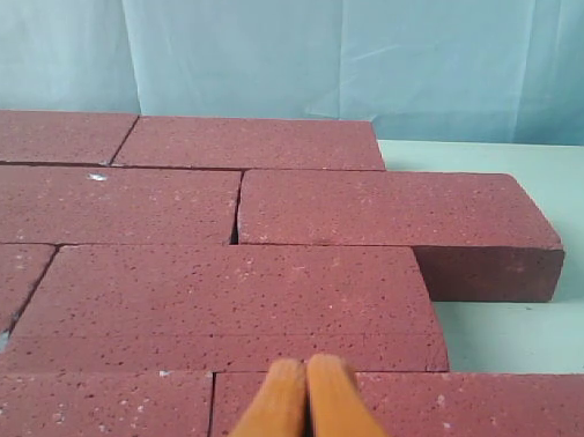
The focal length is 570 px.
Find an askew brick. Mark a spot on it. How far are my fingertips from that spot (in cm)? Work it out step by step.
Where the fingertips would meet: pixel (308, 399), depth ≈ 12.0 cm
Askew brick: pixel (199, 142), depth ≈ 53.9 cm
Ahead = object depth - fingertip depth = 53.9 - 12.0 = 41.9 cm
Right of the fingertips ≈ -10.5 cm
Down from the fingertips ≈ -13.2 cm
Total distance = √(ahead² + right² + down²) = √(41.9² + (-10.5)² + (-13.2)²) = 45.2 cm
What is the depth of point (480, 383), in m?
0.297
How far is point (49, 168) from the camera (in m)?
0.480
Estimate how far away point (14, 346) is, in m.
0.306
